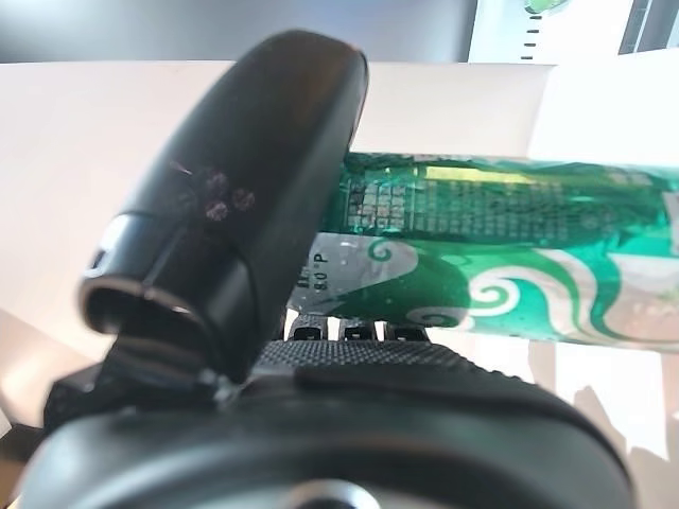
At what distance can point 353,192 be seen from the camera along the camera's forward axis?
9.2cm

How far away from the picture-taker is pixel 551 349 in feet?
0.694

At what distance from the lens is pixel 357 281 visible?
0.312 feet

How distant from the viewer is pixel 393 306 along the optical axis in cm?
9.6

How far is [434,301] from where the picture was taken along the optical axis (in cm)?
9.4

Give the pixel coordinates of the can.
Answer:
[509, 265]

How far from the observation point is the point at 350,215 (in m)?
0.090
